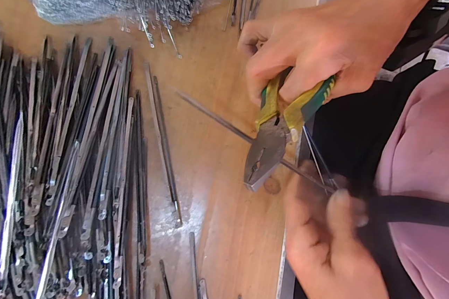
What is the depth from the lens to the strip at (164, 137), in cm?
25.1
